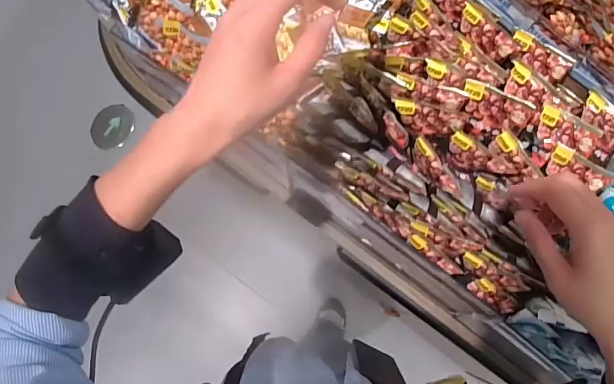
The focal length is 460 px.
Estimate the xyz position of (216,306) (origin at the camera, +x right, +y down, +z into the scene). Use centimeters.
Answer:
(-31.5, 39.4, 155.3)

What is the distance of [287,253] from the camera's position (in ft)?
4.628

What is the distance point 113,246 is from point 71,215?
3.8 centimetres

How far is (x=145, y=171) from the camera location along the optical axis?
0.906ft

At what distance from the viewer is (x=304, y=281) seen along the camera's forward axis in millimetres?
1393

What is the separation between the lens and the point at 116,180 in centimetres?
28.2

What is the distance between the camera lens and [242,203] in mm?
1445

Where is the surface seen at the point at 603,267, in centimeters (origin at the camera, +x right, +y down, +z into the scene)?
(17.9, 4.2, 23.6)

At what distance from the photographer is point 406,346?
1.257 m

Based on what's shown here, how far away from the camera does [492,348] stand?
2.020 feet

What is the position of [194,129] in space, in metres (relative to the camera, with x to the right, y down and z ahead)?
(-0.066, -0.038, 0.266)

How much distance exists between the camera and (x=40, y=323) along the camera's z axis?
0.900ft

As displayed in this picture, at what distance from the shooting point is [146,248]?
33.1cm
